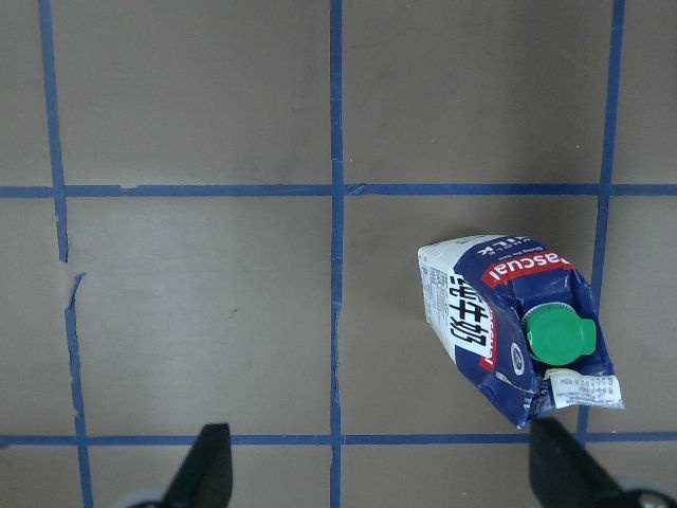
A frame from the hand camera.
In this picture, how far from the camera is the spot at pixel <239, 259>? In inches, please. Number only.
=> 17.5
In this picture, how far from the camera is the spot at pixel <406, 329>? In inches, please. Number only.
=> 18.0
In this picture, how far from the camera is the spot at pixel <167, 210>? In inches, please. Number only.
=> 17.2
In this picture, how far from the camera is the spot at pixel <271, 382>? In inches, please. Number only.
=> 18.3
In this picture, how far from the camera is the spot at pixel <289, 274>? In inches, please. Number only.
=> 17.6
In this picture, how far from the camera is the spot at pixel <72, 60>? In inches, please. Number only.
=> 16.3
